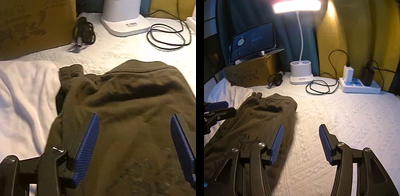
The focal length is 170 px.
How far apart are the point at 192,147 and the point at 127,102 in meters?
0.149

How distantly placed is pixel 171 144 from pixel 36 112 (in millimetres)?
169

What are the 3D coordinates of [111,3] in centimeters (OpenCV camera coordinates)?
(2.1, -19.9, 32.4)

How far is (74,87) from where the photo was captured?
22.0cm

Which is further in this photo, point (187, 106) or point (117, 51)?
point (117, 51)

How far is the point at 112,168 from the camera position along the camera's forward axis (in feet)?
0.559

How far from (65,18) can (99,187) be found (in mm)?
267

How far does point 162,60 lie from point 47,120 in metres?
0.228

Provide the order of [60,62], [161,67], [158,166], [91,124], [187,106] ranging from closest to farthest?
[91,124]
[158,166]
[187,106]
[161,67]
[60,62]

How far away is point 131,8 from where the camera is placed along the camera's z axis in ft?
1.111

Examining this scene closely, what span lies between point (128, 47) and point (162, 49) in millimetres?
69

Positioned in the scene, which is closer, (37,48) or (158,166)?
(158,166)

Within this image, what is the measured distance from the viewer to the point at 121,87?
8.93 inches

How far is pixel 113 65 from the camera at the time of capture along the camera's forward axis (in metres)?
0.294

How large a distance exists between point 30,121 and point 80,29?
0.665 ft

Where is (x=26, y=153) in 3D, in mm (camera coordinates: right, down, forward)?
(-88, 67, 186)

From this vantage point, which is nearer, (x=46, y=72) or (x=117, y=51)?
(x=46, y=72)

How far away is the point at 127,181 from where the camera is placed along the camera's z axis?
16.2cm

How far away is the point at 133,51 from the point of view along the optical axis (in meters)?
0.317

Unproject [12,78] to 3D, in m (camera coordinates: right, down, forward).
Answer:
(-0.127, -0.023, 0.227)

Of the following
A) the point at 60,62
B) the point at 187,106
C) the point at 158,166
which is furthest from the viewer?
the point at 60,62

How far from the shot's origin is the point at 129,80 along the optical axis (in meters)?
0.226

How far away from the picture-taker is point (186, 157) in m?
0.075
